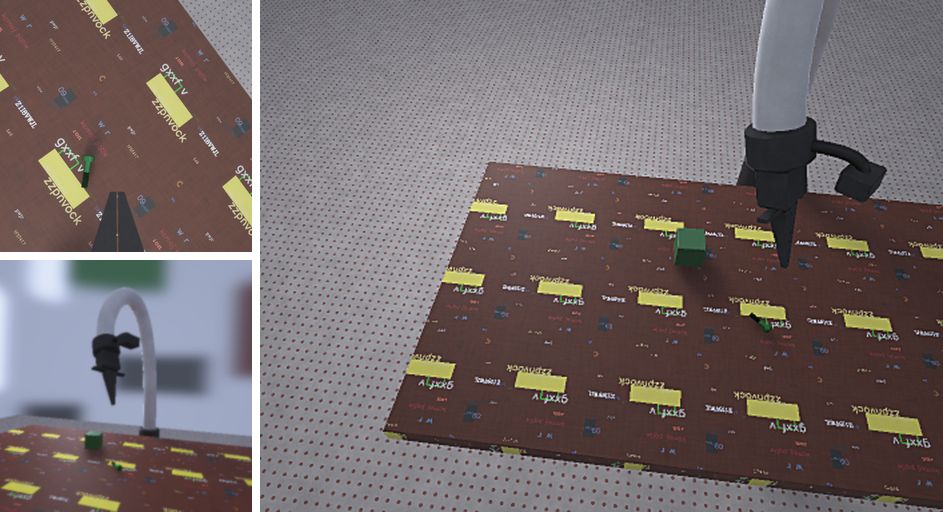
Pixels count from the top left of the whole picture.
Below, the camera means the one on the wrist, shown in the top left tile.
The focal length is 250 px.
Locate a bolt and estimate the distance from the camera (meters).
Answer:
[86,169], 0.274 meters

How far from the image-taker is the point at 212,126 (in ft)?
1.04

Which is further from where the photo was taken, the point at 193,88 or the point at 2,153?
the point at 193,88

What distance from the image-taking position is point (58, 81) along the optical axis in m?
0.29

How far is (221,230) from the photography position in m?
0.31

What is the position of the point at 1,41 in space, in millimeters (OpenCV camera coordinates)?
(-147, -100, 283)

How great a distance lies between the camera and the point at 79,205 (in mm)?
281

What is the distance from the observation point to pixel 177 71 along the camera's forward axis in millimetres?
316

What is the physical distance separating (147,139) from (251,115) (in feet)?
0.47

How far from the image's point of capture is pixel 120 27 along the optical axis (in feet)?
1.01

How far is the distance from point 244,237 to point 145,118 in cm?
19.0

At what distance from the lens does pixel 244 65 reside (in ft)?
4.57

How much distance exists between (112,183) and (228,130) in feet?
0.53

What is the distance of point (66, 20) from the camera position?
0.30 meters

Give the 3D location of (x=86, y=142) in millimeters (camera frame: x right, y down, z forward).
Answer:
(-47, 19, 289)

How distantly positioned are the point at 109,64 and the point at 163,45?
7.4 centimetres
